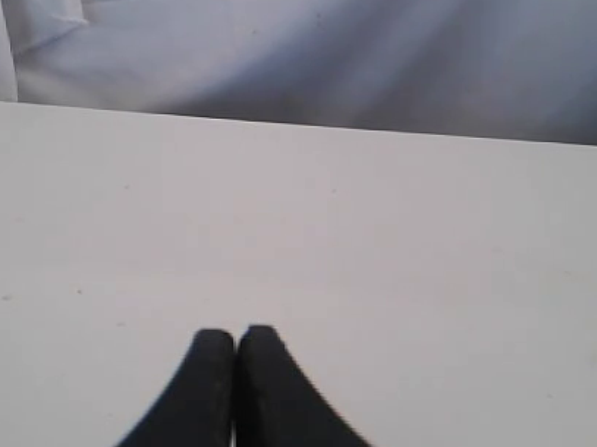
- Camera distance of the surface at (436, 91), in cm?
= 88.6
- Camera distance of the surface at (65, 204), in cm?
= 51.1
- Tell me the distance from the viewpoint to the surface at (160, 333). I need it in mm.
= 406
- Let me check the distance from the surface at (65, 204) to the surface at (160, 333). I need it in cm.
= 15.9
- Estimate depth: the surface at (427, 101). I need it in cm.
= 89.2
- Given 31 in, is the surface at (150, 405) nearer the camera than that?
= yep
